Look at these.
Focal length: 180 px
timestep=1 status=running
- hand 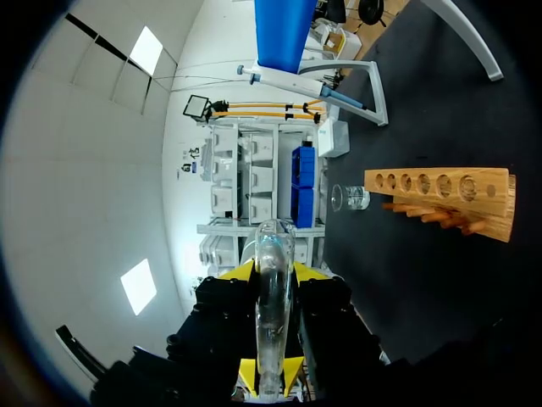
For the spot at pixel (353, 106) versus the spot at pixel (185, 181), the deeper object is the spot at pixel (185, 181).
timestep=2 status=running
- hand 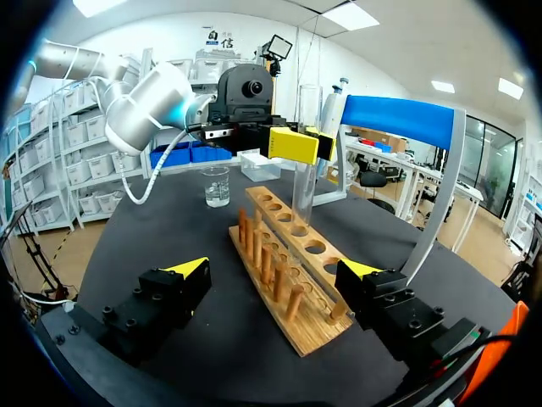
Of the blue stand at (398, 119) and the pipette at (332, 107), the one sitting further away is the pipette.
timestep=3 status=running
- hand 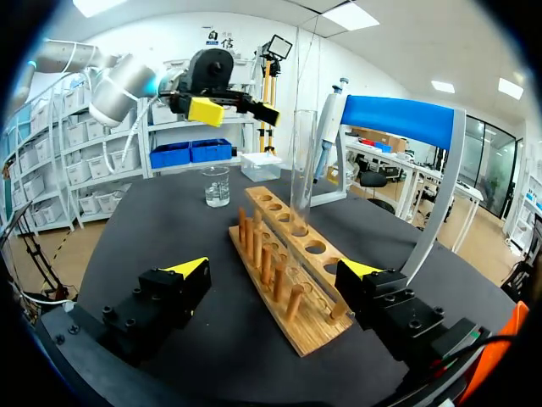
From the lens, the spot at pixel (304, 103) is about 2.50 m away.
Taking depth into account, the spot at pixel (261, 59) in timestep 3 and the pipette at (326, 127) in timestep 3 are 1.71 m apart.
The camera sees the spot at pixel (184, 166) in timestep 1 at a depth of 2.31 m.
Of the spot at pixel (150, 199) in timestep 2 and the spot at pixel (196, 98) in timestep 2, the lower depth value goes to the spot at pixel (196, 98) in timestep 2.
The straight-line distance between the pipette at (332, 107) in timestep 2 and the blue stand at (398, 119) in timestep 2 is 0.13 m.
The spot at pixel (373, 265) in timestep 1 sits 0.36 m from the camera.
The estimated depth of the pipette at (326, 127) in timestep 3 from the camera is 0.31 m.
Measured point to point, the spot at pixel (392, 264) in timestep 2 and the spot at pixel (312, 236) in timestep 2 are 0.19 m apart.
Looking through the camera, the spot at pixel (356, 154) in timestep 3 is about 3.04 m away.
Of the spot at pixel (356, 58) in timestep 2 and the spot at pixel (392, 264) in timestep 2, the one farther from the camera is the spot at pixel (356, 58) in timestep 2.
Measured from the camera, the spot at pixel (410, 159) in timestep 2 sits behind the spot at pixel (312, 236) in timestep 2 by 1.18 m.
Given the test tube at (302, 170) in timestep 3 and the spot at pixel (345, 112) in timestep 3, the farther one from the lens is the spot at pixel (345, 112) in timestep 3.
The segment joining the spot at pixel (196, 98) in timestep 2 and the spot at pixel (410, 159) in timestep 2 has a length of 1.86 m.
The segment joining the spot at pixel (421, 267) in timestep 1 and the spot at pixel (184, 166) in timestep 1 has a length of 2.68 m.
